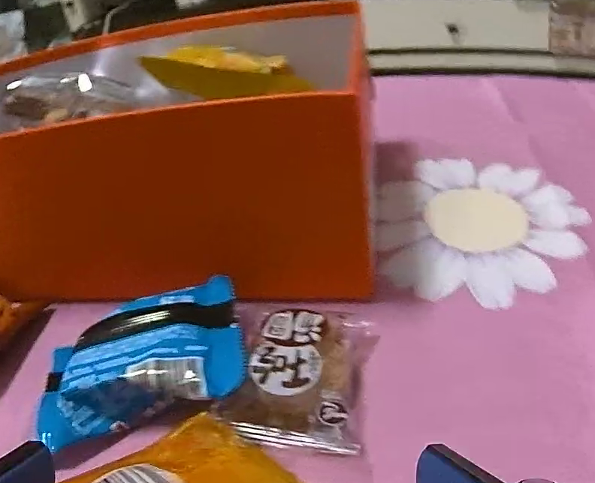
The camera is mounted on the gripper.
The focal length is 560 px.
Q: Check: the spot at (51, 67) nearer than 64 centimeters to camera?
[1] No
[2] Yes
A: 2
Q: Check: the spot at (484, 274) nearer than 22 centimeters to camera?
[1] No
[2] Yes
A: 1
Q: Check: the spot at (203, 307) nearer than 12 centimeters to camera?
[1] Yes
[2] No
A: 2
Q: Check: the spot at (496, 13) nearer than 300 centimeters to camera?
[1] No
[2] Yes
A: 2
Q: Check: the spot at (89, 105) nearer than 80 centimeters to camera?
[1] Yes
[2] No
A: 1
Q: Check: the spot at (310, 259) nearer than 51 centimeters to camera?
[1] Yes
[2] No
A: 1
